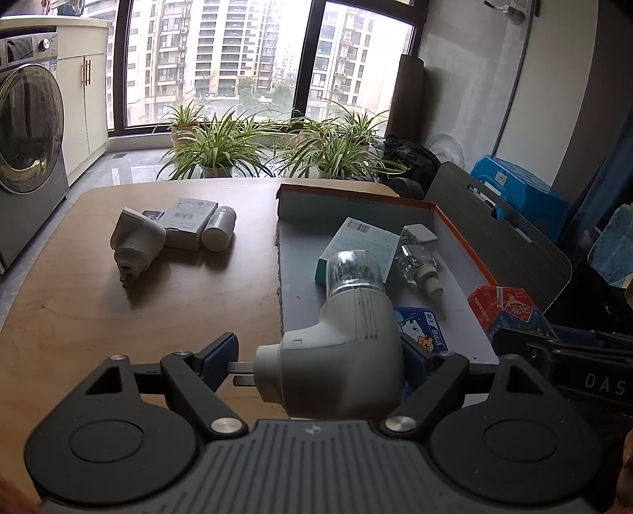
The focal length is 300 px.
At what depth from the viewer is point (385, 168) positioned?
1.29m

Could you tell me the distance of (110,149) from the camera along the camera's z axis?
1.43 meters

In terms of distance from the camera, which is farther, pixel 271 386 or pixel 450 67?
pixel 450 67

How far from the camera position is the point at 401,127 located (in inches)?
61.35

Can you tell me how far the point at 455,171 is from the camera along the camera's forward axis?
2.703 feet

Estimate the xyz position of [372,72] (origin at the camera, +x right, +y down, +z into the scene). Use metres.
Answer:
(0.369, -1.309, 1.603)

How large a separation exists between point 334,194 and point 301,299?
0.533 feet

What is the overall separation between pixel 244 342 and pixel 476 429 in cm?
20.6

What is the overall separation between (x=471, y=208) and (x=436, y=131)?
37.62 inches

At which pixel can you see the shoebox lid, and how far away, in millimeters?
(356, 199), 383 millimeters

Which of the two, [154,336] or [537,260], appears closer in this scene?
[154,336]

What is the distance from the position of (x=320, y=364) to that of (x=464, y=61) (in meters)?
1.75

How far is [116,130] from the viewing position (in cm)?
142.5

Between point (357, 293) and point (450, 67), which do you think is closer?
point (357, 293)

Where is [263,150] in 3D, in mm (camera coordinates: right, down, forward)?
(-280, -636, 1445)

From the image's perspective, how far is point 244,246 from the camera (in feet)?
1.08

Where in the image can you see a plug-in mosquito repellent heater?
(344, 336)

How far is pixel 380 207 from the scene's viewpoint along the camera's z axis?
393 mm

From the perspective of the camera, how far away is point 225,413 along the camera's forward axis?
0.07 meters
